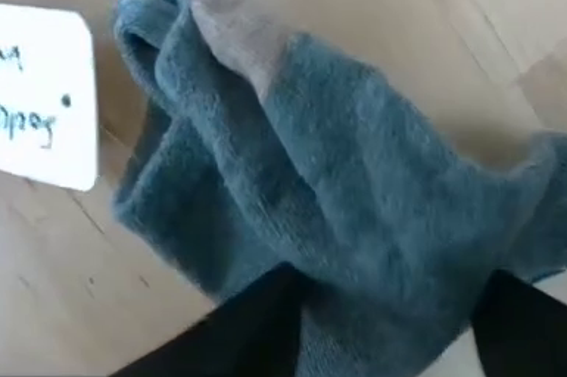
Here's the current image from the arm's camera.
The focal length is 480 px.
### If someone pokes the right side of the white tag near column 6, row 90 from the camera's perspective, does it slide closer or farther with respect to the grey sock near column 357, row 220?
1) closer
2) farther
2

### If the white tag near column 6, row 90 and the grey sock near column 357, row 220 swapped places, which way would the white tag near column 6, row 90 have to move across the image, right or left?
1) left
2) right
2

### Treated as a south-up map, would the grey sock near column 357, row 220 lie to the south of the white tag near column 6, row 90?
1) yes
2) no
2

